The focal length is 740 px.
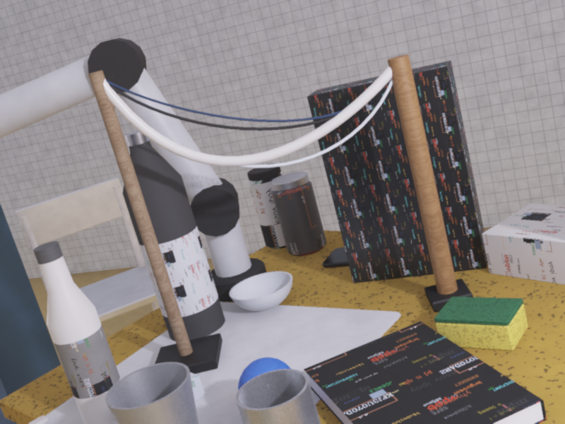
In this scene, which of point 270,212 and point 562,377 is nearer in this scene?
point 562,377

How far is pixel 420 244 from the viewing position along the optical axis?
3.552 ft

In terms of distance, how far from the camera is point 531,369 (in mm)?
789

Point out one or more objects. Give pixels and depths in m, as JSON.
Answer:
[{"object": "sponge", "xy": [482, 322], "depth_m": 0.839}, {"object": "jar", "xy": [298, 213], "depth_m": 1.289}, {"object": "mug", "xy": [277, 393], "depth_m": 0.750}, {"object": "bowl", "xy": [262, 288], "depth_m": 1.181}]

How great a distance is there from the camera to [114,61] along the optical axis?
3.585 ft

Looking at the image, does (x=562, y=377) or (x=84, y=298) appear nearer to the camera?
(x=562, y=377)

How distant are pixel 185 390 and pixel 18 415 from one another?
406 millimetres

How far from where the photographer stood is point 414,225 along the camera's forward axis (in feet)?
3.53

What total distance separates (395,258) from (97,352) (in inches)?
17.89

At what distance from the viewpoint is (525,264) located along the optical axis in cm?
99.1

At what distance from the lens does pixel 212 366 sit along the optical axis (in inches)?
38.47

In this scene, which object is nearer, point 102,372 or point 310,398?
point 310,398

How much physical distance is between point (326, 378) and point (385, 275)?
1.030 feet

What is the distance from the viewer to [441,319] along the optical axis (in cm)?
86.8

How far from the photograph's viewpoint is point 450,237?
3.493 feet

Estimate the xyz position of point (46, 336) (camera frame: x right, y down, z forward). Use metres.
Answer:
(-0.875, 0.459, 2.740)

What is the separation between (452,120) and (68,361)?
588 millimetres

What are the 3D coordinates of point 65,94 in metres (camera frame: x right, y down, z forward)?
(-0.328, -0.177, 1.116)
